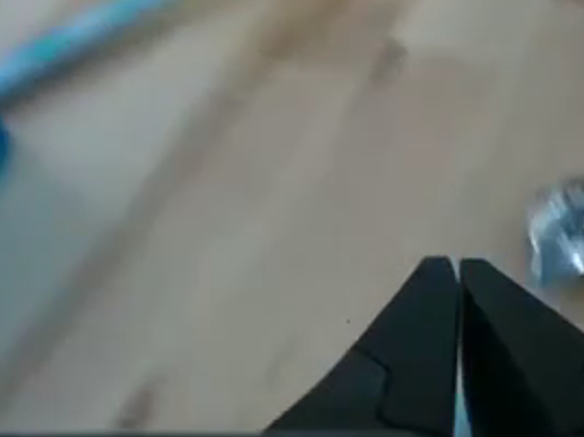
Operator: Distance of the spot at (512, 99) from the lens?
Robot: 0.227 m.
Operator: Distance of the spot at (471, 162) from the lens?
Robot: 0.216 m.
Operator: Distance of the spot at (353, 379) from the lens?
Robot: 0.069 m.
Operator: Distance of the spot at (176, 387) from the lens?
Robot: 0.198 m.
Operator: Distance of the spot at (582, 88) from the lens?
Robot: 0.222 m.
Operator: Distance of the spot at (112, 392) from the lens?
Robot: 0.202 m.
